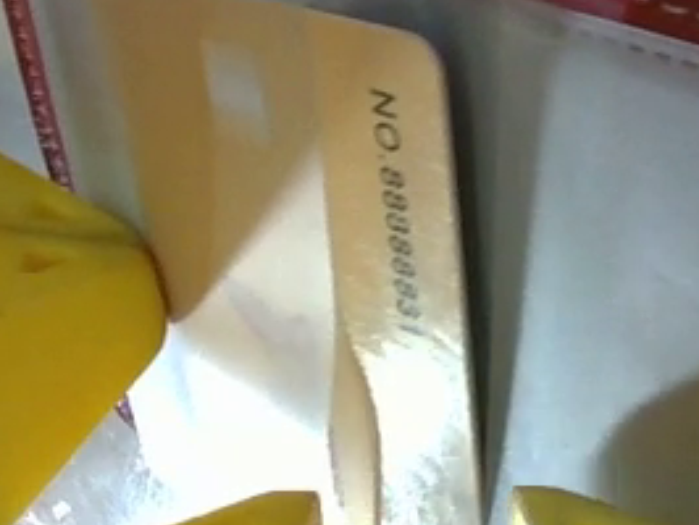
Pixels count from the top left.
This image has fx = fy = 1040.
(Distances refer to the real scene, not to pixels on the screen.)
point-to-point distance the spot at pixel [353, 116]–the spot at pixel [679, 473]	4 cm
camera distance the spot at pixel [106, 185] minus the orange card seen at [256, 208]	3 cm
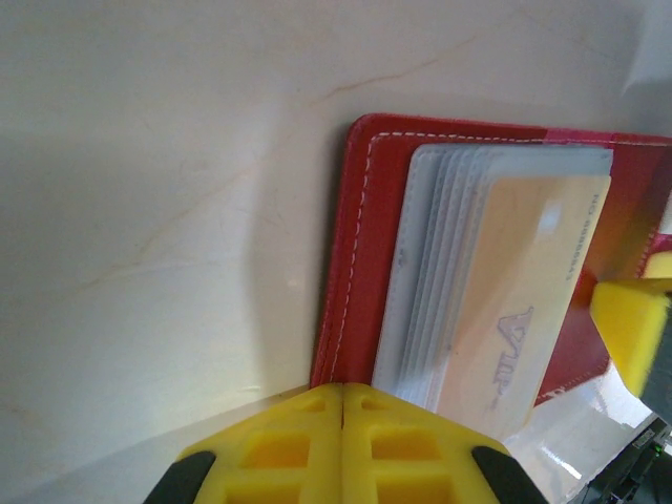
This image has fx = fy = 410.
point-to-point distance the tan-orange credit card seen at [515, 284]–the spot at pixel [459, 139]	4 cm
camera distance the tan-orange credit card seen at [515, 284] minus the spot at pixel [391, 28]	3 cm
